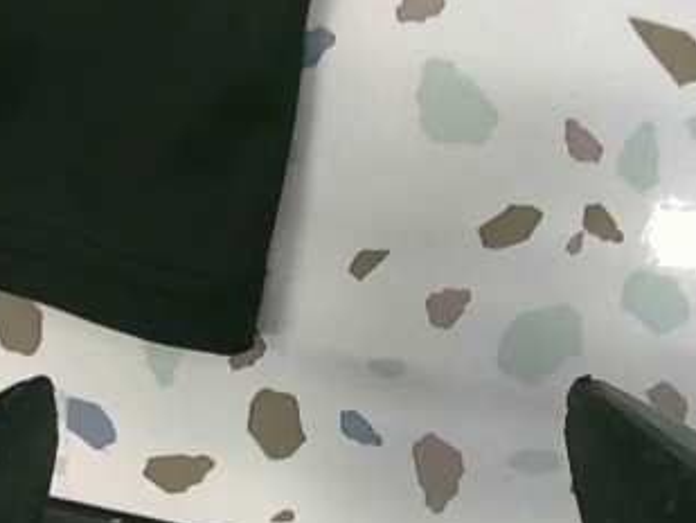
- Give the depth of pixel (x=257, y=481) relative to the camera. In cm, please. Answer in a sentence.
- It's roughly 22.1 cm from the lens.
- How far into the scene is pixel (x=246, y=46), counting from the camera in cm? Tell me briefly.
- Looks like 19.0 cm.
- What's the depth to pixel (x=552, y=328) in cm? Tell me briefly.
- 19.8 cm.
